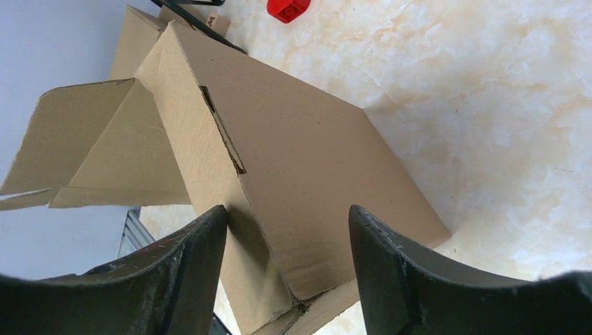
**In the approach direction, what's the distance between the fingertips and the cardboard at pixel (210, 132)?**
36 millimetres.

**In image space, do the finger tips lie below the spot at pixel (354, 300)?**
No.

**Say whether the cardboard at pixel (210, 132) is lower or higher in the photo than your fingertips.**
Higher.

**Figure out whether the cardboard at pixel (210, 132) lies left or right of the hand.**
Left.

